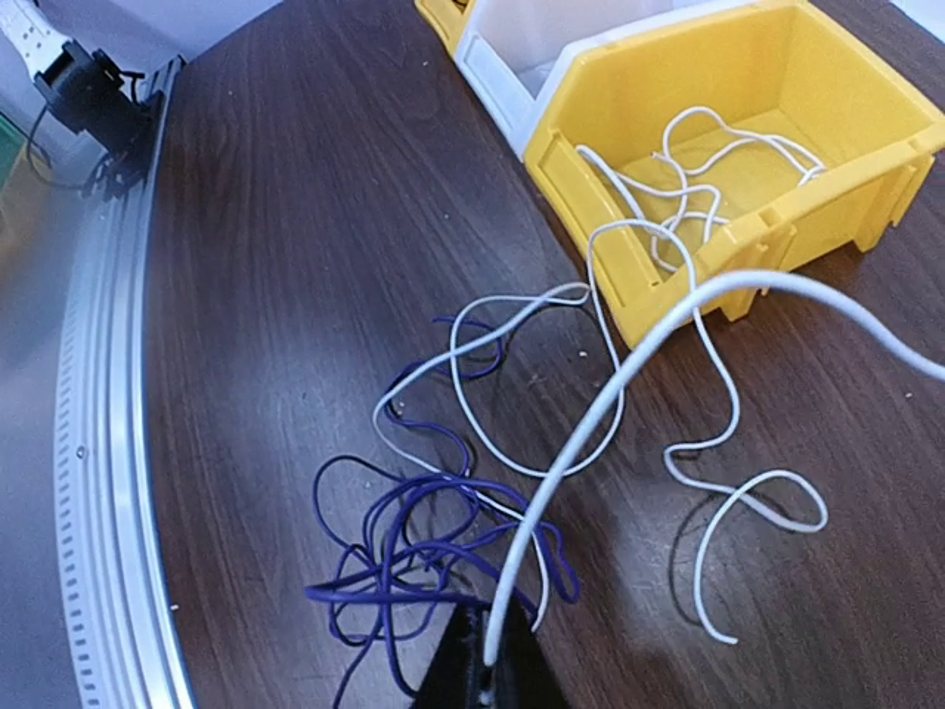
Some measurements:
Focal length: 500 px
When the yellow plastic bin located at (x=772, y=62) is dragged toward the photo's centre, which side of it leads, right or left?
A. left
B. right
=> A
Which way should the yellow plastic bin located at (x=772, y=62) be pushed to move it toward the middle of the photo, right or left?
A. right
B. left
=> B
